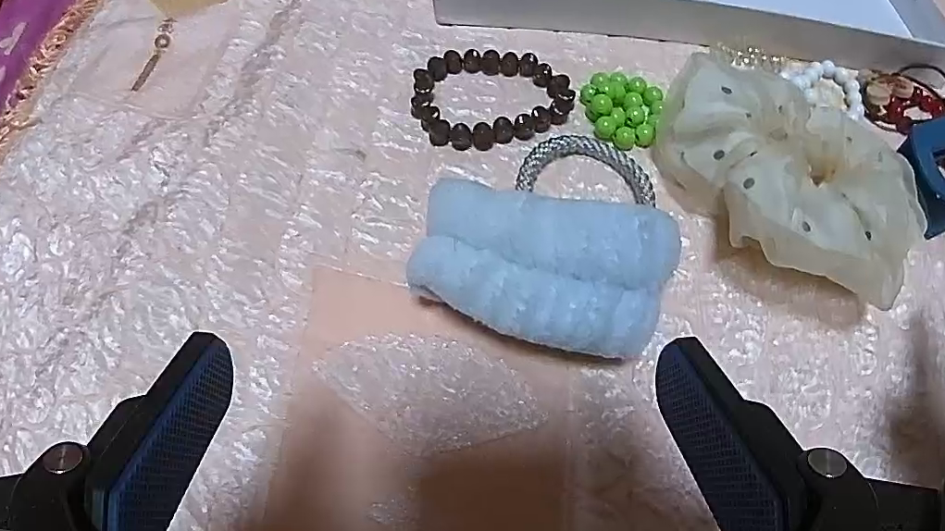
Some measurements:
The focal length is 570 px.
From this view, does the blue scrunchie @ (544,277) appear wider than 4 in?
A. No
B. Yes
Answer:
A
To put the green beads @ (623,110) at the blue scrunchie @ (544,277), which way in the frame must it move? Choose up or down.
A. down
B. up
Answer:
A
